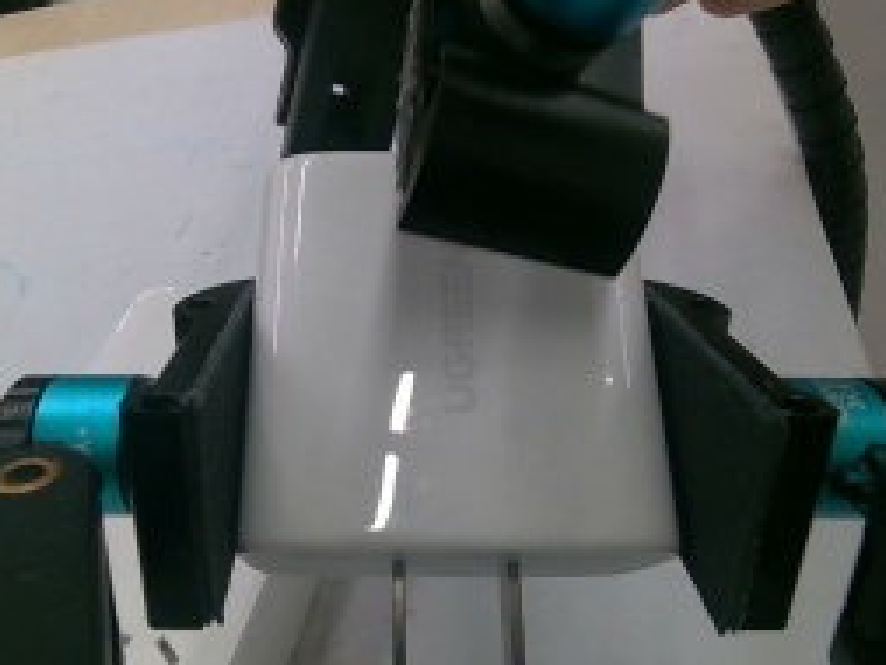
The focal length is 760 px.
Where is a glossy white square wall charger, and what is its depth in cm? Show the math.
Location: (453, 442)
Edges: (253, 364), (653, 364)
Span in the image = 653 − 253 = 400 px
Real span ≈ 4.9 cm
Depth = focal length × real span ÷ span in the image = 760 × 4.9 ÷ 400 = 9.3 cm
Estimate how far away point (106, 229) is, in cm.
33.6
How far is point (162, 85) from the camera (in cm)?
41.2
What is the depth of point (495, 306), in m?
0.094
